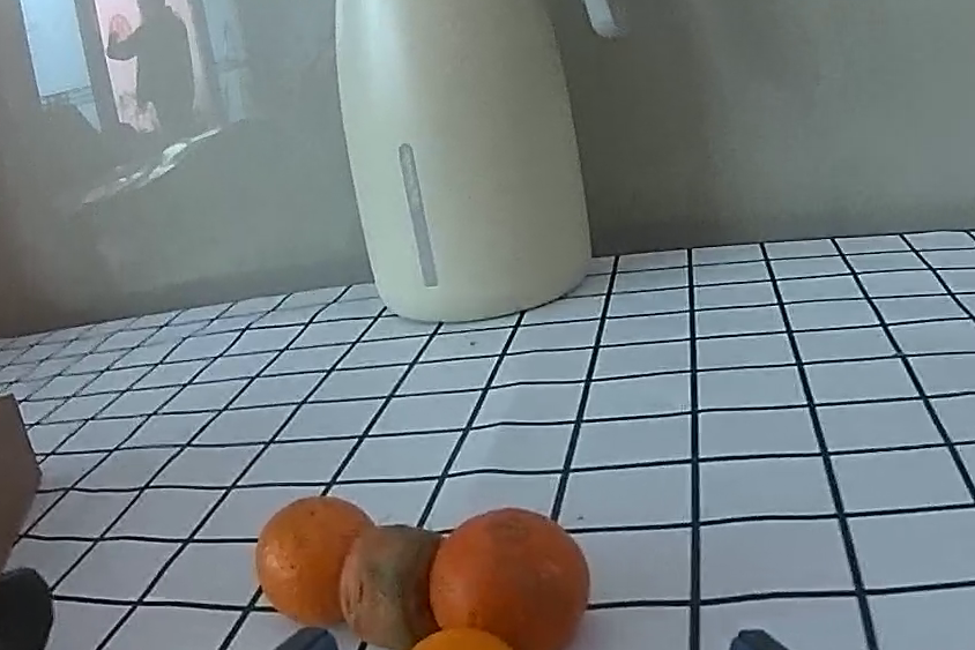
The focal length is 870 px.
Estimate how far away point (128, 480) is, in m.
0.367
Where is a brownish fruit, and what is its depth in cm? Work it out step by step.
Location: (389, 561)
Endpoints: (387, 646), (390, 525)
Size in the image = sqrt((390 - 387)^2 + (646 - 525)^2) = 121 px
Actual size: about 3.3 cm
Distance = focal length * actual size / size in the image = 870 * 3.3 / 121 = 23.7 cm
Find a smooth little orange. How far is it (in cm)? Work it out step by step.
Location: (511, 572)
Endpoints: (439, 549), (585, 608)
Size in the image = sqrt((585 - 439)^2 + (608 - 549)^2) = 157 px
Actual size: about 4.1 cm
Distance = focal length * actual size / size in the image = 870 * 4.1 / 157 = 22.7 cm
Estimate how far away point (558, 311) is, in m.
0.474
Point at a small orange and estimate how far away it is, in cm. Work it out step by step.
Location: (306, 540)
Endpoints: (288, 615), (326, 495)
Size in the image = sqrt((326 - 288)^2 + (615 - 495)^2) = 126 px
Actual size: about 3.7 cm
Distance = focal length * actual size / size in the image = 870 * 3.7 / 126 = 25.5 cm
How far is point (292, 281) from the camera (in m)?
0.634
